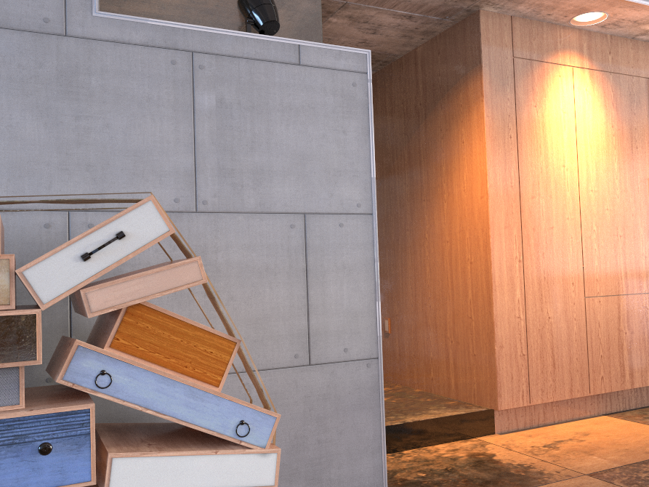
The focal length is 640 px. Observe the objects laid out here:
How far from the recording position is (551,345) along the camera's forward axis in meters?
4.20

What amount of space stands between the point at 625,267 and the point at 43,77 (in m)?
3.89

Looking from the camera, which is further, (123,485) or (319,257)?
(319,257)

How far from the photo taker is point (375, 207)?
10.3 feet

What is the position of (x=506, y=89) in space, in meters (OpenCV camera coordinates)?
(1.19, -1.00, 4.16)

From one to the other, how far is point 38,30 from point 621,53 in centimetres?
395

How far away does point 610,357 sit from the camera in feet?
14.5

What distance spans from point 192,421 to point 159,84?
1.46m

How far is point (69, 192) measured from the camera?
256 centimetres

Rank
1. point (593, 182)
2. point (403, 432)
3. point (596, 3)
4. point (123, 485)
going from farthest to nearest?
point (593, 182), point (596, 3), point (403, 432), point (123, 485)

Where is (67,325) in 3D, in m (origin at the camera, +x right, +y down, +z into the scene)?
(-0.99, 0.32, 2.53)

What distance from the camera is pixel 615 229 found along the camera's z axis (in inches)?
178

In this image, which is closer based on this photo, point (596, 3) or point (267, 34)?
point (267, 34)

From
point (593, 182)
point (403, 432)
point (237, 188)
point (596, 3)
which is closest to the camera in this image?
point (237, 188)

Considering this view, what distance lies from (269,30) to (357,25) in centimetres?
149

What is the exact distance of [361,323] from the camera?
3.07 meters

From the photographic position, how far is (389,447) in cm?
371

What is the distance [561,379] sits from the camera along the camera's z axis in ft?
13.8

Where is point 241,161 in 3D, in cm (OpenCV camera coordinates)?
(-37, -36, 286)

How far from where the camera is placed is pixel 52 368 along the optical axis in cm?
206

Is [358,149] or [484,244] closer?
[358,149]

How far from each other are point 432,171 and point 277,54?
1951mm

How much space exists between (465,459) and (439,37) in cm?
282
